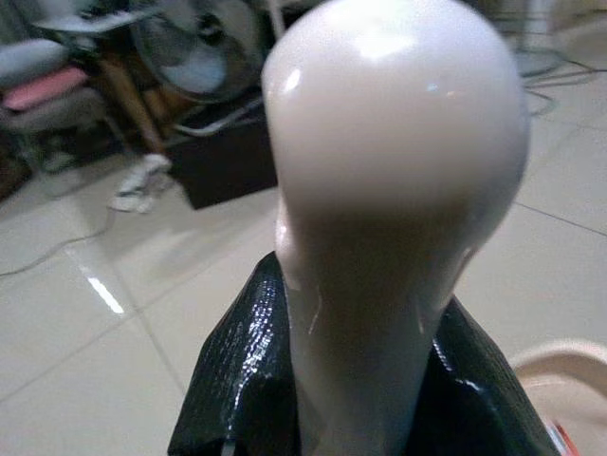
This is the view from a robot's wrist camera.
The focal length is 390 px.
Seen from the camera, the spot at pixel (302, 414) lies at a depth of 0.063 m.
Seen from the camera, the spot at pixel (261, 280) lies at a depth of 0.067 m.
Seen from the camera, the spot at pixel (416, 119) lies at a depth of 0.047 m.
